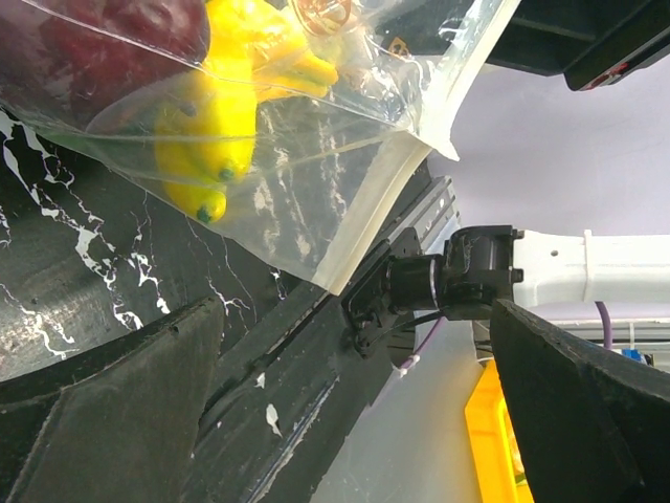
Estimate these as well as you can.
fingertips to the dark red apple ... 11.2 cm
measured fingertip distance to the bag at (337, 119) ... 6.0 cm
